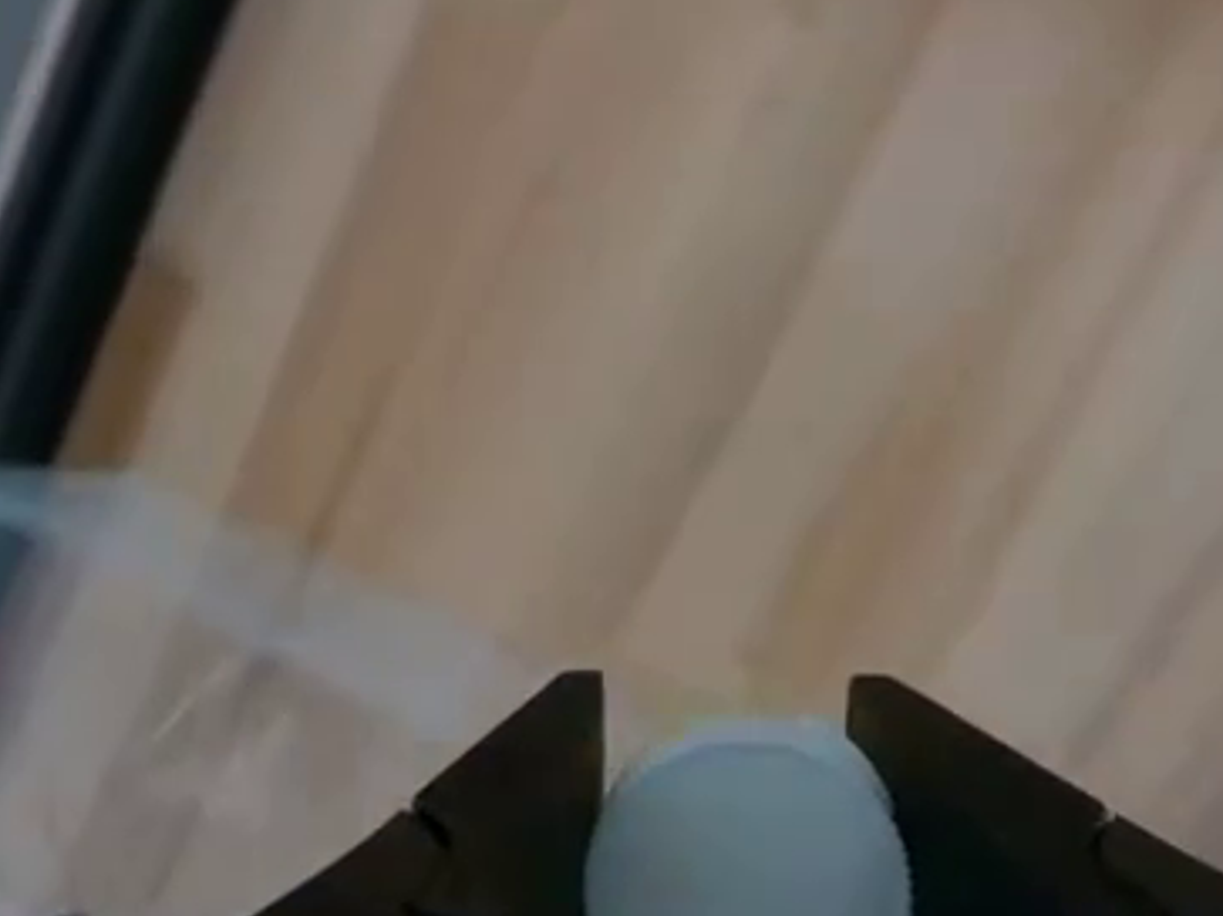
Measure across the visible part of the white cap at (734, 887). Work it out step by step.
True size ≈ 2.3 cm
Endpoints: (587, 887), (907, 887)
Size in the image = 907 − 587 = 320 px
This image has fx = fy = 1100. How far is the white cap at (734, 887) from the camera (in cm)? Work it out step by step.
Depth = focal length × true size ÷ size in the image = 1100 × 2.3 ÷ 320 = 7.9 cm
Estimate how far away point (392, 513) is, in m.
0.219
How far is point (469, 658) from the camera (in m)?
0.220
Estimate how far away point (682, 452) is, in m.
0.207
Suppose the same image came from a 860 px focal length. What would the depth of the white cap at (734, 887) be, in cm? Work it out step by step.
Depth = focal length × true size ÷ size in the image = 860 × 2.3 ÷ 320 = 6.2 cm
